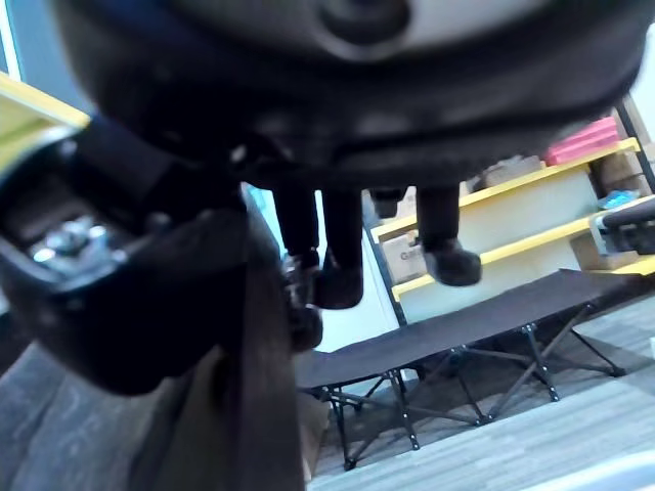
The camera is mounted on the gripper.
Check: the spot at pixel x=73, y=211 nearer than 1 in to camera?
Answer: no
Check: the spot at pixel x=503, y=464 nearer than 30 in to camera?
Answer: no
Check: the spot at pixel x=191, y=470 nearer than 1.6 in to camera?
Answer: no
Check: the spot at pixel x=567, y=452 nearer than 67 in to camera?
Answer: yes
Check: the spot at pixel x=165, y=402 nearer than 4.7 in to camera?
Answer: yes
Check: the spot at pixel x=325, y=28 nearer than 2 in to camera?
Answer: yes
